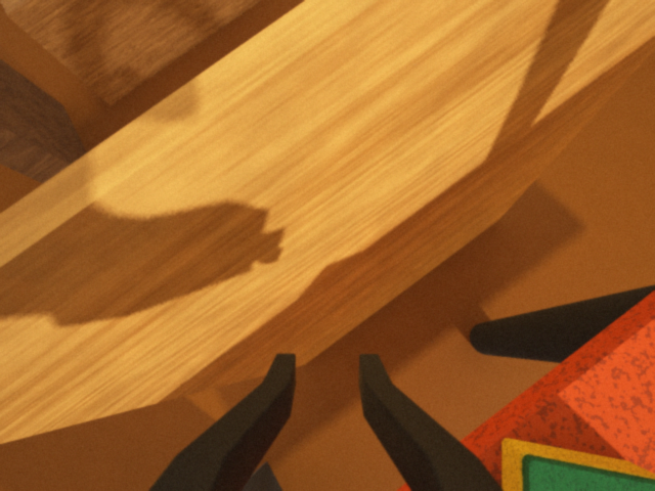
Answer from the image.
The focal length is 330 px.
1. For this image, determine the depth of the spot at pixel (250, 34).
approximately 143.9 centimeters
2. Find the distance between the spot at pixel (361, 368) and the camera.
approximately 12.2 centimeters
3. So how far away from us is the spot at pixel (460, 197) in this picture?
approximately 44.2 centimeters
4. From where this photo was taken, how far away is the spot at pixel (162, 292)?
approximately 18.0 centimeters
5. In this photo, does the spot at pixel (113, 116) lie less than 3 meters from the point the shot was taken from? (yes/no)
yes
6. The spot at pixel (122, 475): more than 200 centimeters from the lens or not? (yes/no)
no
